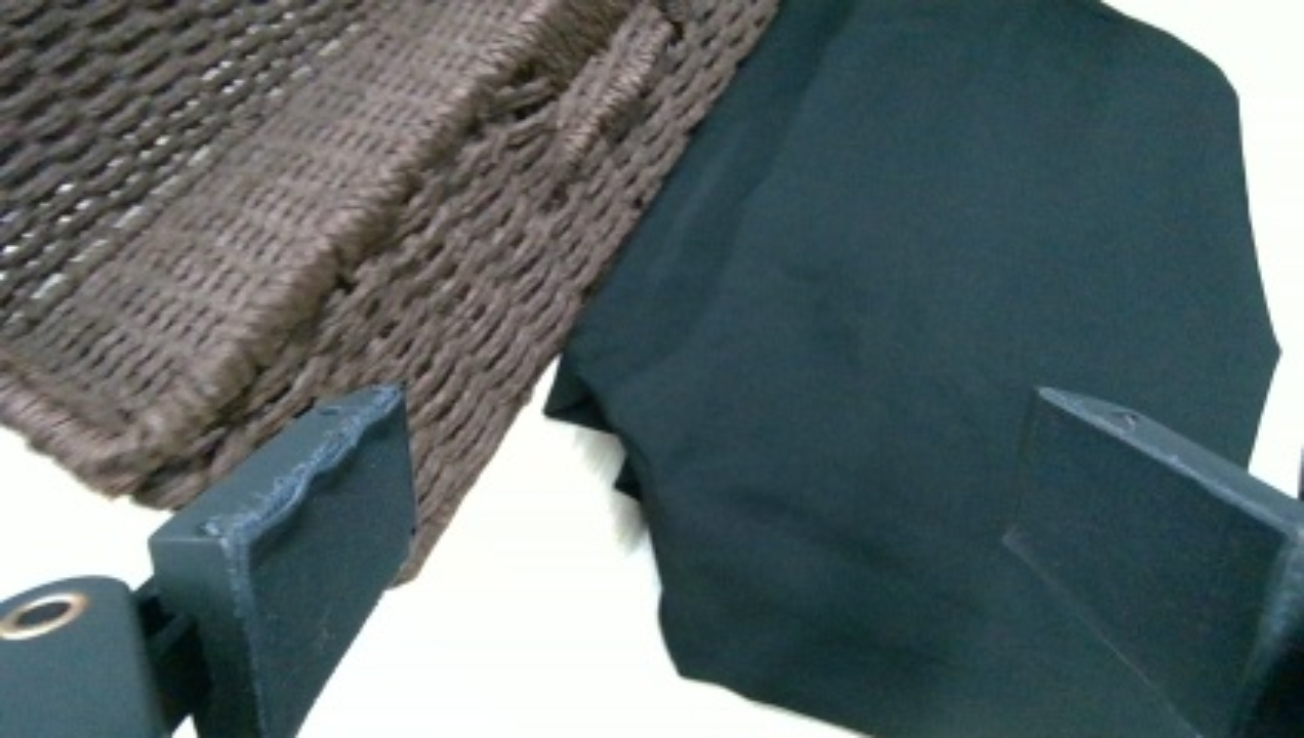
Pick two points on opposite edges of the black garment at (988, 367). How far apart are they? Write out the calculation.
Physical size ≈ 21.3 cm
Edges: (606, 283), (1254, 427)
Size in the image = √((1254 - 606)² + (427 - 283)²) = 664 px
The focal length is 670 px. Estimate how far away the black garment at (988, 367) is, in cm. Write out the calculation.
Distance = focal length × physical size / size in the image = 670 × 21.3 / 664 = 21.5 cm
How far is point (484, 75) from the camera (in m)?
0.18
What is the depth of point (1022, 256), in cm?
22.8
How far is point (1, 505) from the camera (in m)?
0.28
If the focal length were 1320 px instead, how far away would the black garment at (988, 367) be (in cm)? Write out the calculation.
Distance = focal length × physical size / size in the image = 1320 × 21.3 / 664 = 42.3 cm
